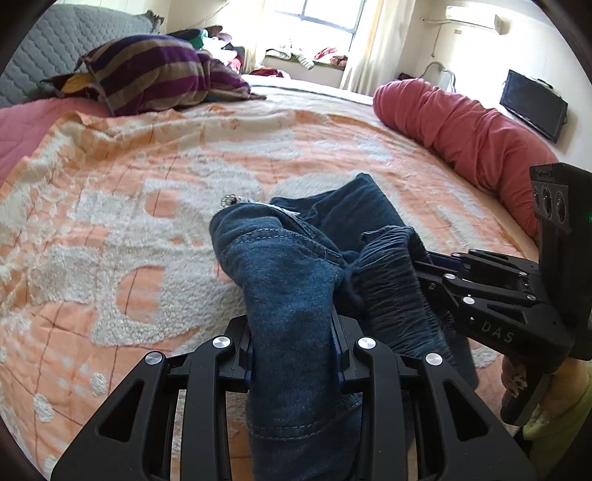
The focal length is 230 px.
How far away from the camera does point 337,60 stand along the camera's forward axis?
2119 millimetres

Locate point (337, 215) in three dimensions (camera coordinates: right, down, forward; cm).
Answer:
(3.8, -2.4, 19.0)

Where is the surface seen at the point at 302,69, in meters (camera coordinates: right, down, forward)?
(0.107, -2.067, 2.118)

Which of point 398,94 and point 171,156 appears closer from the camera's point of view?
point 171,156

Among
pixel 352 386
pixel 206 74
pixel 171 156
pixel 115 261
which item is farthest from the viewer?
pixel 206 74

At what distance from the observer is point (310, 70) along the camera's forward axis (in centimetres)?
214.5

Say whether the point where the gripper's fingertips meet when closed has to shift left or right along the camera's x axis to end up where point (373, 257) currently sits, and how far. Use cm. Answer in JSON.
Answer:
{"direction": "right", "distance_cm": 4.5}

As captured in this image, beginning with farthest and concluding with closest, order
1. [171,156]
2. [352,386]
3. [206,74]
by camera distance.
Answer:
[206,74]
[171,156]
[352,386]

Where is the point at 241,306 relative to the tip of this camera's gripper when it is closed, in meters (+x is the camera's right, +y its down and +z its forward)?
(-0.042, 0.015, 0.042)

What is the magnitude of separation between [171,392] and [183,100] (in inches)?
25.10

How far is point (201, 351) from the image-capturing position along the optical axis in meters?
0.070

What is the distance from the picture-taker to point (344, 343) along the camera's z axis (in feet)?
0.268

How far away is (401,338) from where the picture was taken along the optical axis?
4.07 inches

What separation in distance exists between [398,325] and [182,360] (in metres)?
0.105

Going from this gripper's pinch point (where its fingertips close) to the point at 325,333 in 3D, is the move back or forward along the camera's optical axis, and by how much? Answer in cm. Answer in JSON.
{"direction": "back", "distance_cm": 4.1}

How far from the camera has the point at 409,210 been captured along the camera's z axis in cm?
33.6

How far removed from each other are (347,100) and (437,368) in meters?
1.328

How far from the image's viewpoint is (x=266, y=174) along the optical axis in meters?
0.323

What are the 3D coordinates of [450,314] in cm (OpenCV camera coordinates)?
(9.1, 4.1, 10.4)

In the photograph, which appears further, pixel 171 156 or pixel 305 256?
pixel 171 156

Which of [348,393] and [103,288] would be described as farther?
[103,288]

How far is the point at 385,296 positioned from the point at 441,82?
11.905 feet

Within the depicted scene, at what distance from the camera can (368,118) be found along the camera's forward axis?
79.2 centimetres

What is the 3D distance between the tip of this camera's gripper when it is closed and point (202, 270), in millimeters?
101

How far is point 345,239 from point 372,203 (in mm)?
43

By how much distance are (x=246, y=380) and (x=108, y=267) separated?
19.1 cm

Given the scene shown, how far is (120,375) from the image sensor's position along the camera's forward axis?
10.4cm
